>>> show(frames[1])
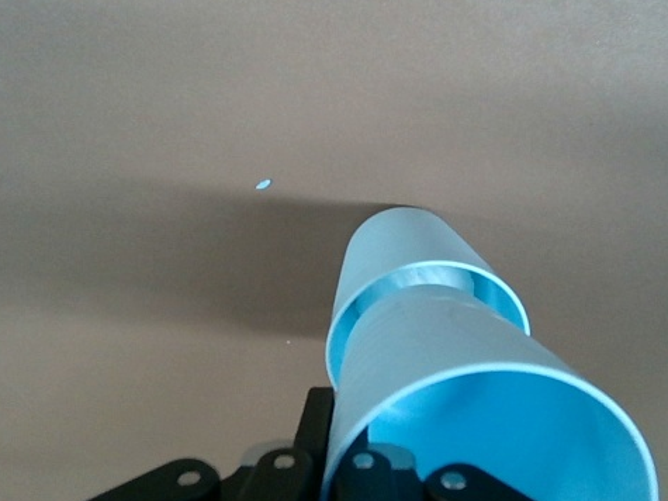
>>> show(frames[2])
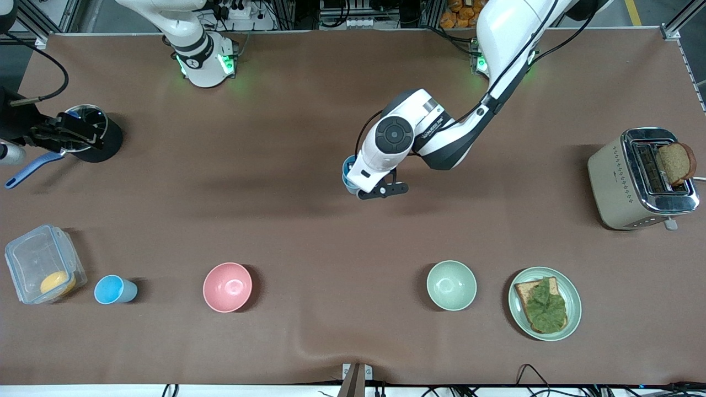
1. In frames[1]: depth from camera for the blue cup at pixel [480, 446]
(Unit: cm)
18.0 cm
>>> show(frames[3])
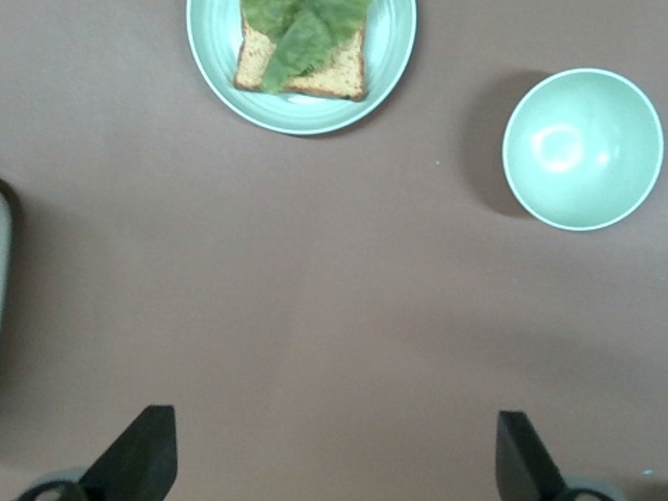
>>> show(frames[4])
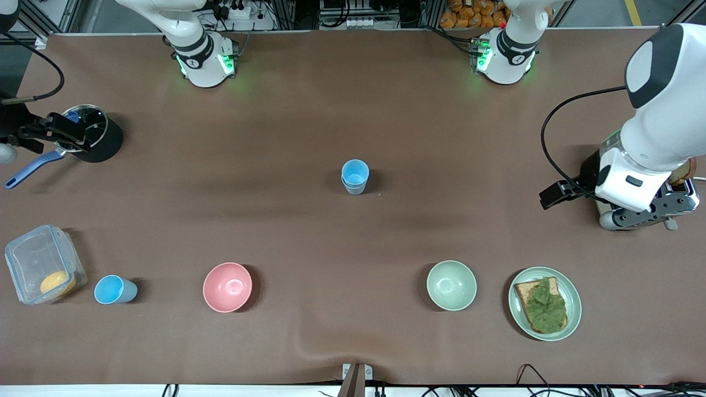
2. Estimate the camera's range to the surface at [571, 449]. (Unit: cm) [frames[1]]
14.8 cm
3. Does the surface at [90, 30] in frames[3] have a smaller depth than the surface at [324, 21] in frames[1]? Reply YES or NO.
NO
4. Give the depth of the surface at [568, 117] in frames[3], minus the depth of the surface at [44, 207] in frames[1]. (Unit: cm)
20.8 cm
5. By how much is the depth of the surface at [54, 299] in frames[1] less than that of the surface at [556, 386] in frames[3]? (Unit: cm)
24.8 cm
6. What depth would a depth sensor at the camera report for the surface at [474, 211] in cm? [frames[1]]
26.3 cm
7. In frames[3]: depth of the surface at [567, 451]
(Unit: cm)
54.0 cm
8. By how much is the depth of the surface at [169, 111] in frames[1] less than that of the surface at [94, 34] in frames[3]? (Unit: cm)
26.1 cm
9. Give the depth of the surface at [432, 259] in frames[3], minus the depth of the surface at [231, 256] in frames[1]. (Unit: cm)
24.7 cm
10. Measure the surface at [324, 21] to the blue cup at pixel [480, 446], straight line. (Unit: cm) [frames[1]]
17.7 cm
